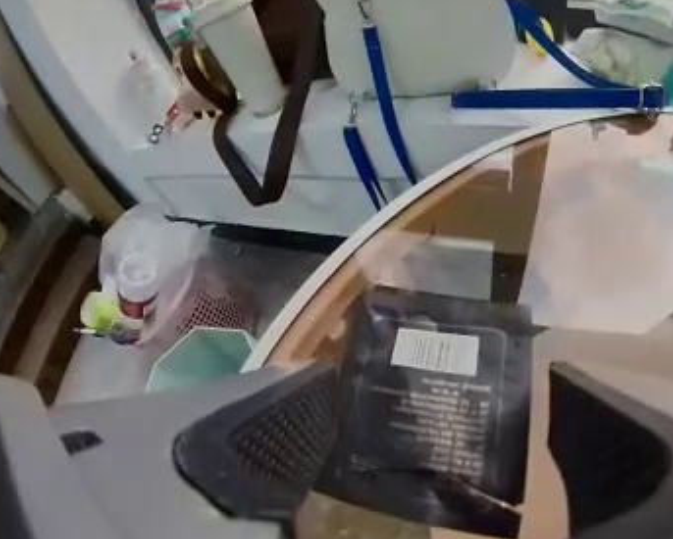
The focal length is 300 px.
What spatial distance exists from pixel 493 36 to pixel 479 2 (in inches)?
1.52

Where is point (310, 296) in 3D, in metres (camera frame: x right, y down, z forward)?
(-0.013, 0.014, 0.160)

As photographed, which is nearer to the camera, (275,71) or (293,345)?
(293,345)

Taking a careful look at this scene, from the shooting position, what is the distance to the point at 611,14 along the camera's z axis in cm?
15.7

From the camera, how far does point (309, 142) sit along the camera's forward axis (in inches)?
15.95

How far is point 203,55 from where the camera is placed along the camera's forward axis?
40.5cm

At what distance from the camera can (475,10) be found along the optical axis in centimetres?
20.2

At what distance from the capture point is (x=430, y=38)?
9.63 inches

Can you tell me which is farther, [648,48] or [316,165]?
[316,165]

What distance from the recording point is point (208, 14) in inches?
12.76

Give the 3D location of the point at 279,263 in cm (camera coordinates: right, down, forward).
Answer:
(-15.1, -1.4, 82.1)

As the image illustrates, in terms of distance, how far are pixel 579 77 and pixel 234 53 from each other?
1.534ft

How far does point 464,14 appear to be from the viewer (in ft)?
0.69

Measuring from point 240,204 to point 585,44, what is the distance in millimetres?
716

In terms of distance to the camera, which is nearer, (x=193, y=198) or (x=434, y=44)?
(x=434, y=44)

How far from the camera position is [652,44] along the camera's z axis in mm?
140

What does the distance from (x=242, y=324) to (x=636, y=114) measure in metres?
0.80

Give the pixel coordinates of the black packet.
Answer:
[436,394]
